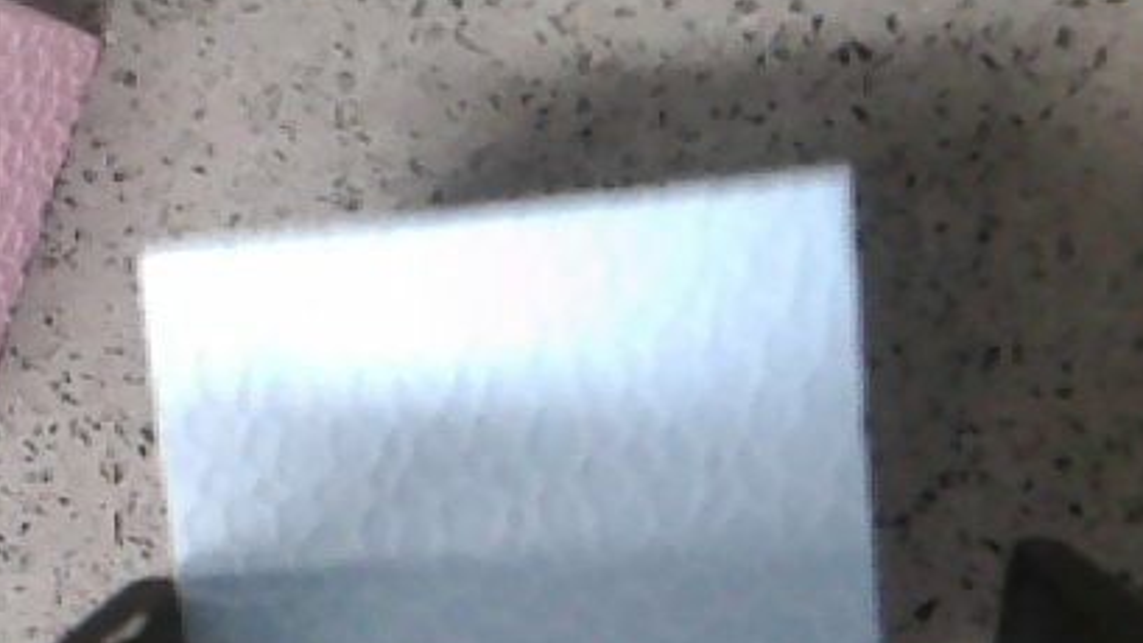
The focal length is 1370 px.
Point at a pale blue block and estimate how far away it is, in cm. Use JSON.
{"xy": [521, 515], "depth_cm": 11.1}
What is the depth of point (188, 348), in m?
0.113
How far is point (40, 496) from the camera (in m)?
0.196
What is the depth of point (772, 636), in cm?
10.9
